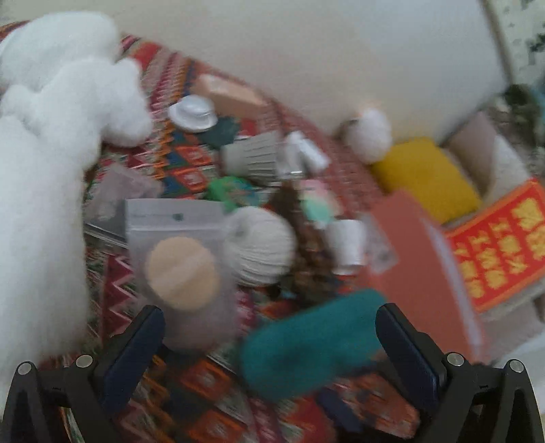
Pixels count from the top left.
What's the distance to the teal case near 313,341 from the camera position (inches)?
6.9 in
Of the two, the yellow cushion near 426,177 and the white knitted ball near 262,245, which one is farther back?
the yellow cushion
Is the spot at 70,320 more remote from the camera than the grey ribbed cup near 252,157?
no
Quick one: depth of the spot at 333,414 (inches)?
7.5 in
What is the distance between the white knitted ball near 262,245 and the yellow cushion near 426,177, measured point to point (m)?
0.757 m
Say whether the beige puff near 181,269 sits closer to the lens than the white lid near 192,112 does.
yes
